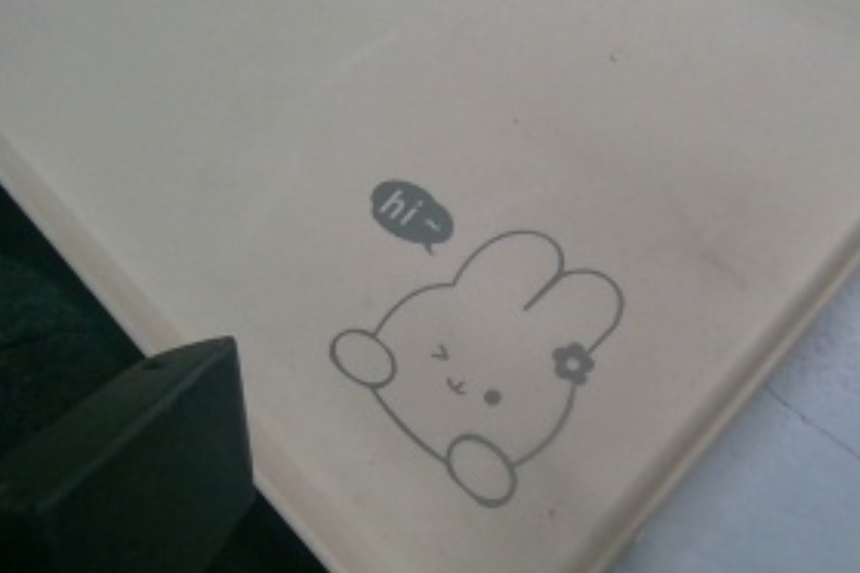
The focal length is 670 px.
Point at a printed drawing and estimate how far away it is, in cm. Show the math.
Location: (476, 358)
Opposite edges: (407, 434), (564, 269)
Apparent span = sqrt((564 - 407)**2 + (434 - 269)**2) = 228 px
Actual span ~ 6.6 cm
Depth = focal length * actual span / apparent span = 670 * 6.6 / 228 = 19.4 cm
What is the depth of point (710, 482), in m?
0.169
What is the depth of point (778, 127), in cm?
21.8
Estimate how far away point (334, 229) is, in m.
0.212
